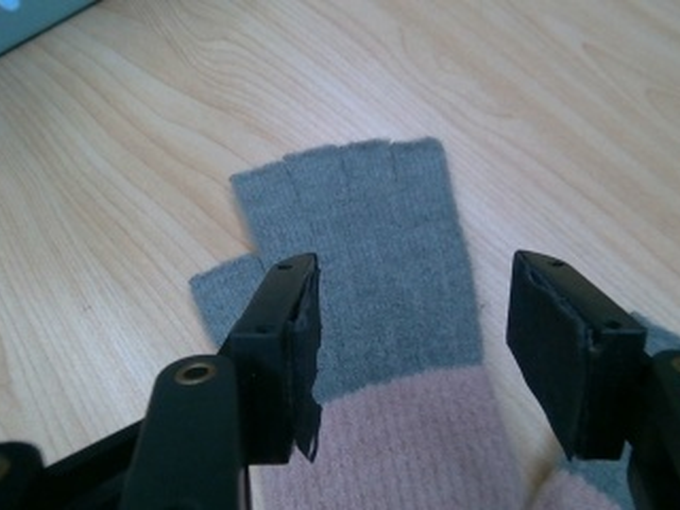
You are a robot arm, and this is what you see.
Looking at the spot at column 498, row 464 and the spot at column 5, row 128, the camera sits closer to the spot at column 498, row 464.
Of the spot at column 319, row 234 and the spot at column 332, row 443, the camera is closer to the spot at column 332, row 443.
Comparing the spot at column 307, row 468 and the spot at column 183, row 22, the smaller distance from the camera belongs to the spot at column 307, row 468.
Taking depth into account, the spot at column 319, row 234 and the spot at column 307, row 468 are 8.9 centimeters apart.
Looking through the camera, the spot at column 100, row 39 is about 25.1 centimeters away.
